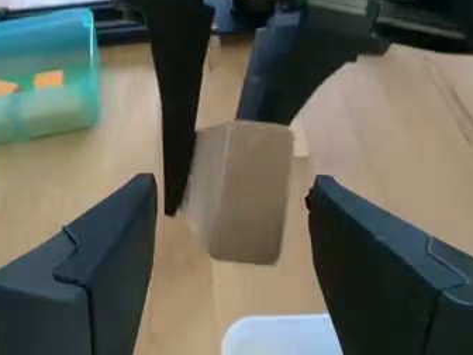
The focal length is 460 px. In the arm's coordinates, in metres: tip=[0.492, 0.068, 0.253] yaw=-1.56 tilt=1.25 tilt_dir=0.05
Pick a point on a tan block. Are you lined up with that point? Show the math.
Tan block: pixel (235, 199)
Spot straight below the gripper: (233, 197)
Offset right in the image ≈ 0.001 m
Offset up in the image ≈ -0.004 m
Image right, in the arm's axes = (cos(yaw), sin(yaw)) = (cos(-1.56), sin(-1.56)) = (0.011, -1.000)
Image up, in the arm's axes = (-sin(yaw), cos(yaw)) = (1.000, 0.011)
Move = offset right × image right + offset up × image up = 0.001 × (0.011, -1.000) + (-0.004) × (1.000, 0.011) = (-0.004, -0.001) m
New position = tip + move = (0.492, 0.068) + (-0.004, -0.001) = (0.488, 0.067) m
Length of the move = √((-0.004)² + (-0.001)²) = 0.004 m
Lined up (within 0.02 m)? 0.004 < 0.02, so yes
